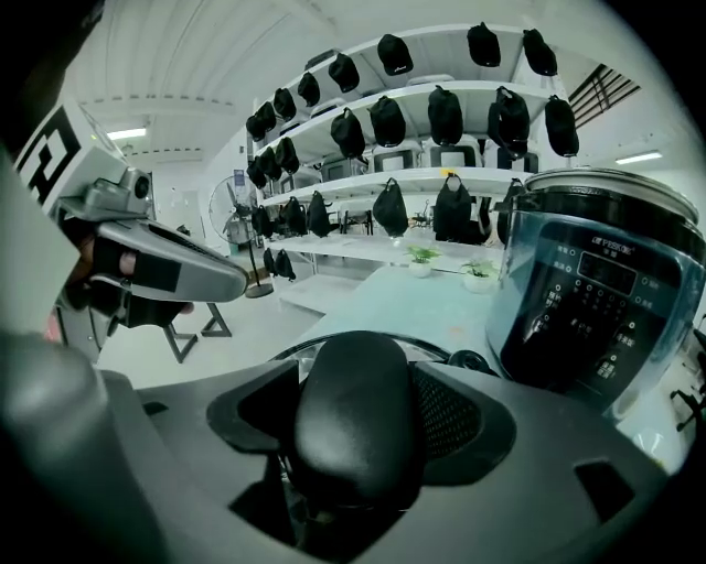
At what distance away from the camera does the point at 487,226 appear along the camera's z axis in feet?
4.013

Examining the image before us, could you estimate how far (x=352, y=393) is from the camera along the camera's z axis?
8.5 centimetres

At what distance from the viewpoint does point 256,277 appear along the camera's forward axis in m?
2.011

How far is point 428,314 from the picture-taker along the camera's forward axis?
0.943ft

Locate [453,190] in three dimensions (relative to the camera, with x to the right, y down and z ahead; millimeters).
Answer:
(404, -360, 544)

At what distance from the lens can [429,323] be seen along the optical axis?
26.3 cm

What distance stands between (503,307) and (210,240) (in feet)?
15.045

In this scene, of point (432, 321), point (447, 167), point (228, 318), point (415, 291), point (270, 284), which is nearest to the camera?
point (432, 321)

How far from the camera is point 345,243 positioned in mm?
1060

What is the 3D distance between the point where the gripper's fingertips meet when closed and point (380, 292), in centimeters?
28.8

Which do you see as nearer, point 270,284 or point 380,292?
point 380,292

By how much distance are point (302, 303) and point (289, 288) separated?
0.368 m

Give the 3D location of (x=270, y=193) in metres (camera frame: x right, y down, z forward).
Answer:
(-0.670, -0.739, 1.218)

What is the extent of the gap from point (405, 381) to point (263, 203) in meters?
1.520

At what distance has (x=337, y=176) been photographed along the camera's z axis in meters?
0.969

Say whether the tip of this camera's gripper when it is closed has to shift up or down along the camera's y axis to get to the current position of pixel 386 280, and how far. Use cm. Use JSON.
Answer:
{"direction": "up", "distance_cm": 5.6}

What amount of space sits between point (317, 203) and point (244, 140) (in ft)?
16.629

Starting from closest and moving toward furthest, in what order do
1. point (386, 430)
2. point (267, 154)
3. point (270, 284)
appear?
point (386, 430), point (267, 154), point (270, 284)

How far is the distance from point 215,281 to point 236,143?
5655 millimetres

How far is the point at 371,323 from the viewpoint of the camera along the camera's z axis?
0.903ft

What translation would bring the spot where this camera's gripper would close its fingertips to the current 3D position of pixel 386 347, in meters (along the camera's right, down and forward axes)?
(0.032, -0.007, 0.003)

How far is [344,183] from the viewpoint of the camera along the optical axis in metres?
0.813

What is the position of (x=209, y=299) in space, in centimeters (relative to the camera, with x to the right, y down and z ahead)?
(-9.8, 1.2, 9.4)

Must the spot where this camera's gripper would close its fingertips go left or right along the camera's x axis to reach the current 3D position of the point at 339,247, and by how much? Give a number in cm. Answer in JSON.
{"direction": "left", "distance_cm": 6.5}

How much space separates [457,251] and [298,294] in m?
1.314

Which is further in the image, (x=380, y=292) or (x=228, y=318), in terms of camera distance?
(x=228, y=318)

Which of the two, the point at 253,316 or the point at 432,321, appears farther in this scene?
the point at 253,316
